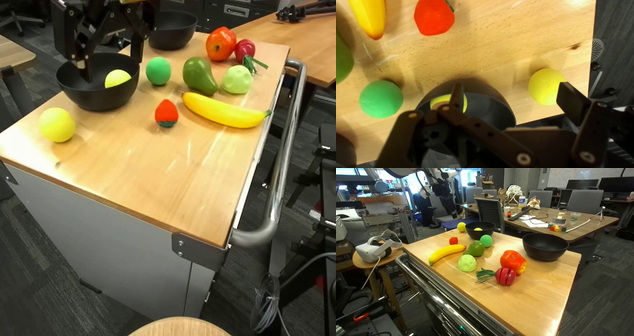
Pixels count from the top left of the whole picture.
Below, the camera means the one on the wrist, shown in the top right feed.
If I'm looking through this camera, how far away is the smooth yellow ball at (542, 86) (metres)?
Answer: 0.270
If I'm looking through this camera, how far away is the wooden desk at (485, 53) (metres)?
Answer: 0.270
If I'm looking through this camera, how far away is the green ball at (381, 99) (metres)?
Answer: 0.263
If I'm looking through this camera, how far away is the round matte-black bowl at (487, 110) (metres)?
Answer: 0.341
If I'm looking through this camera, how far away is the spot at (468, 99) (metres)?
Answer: 0.330
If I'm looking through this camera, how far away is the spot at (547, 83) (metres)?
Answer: 0.267
